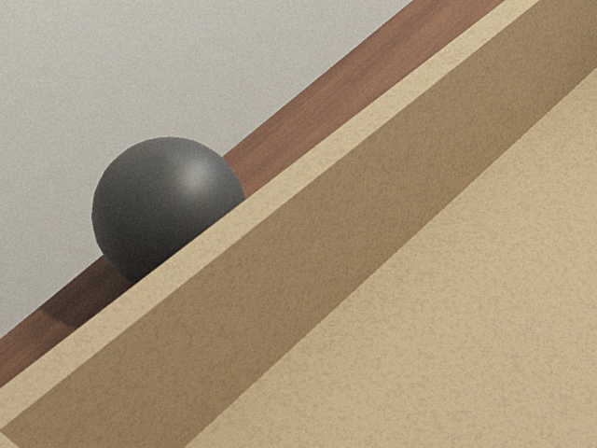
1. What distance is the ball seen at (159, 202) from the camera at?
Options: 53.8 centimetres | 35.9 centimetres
35.9 centimetres
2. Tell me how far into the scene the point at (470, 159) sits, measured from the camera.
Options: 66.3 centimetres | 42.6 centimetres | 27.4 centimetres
42.6 centimetres
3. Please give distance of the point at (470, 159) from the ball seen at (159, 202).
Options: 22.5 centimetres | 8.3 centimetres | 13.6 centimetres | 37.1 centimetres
13.6 centimetres
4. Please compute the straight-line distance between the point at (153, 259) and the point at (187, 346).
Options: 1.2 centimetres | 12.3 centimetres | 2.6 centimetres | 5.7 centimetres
5.7 centimetres
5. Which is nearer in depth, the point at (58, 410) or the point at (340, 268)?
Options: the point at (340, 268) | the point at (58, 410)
the point at (58, 410)
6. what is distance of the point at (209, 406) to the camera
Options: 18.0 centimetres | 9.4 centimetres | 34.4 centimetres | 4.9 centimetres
34.4 centimetres
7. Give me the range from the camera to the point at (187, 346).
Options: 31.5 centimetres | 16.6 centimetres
31.5 centimetres
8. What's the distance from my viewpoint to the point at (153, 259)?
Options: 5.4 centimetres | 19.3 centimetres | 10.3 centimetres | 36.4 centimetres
36.4 centimetres
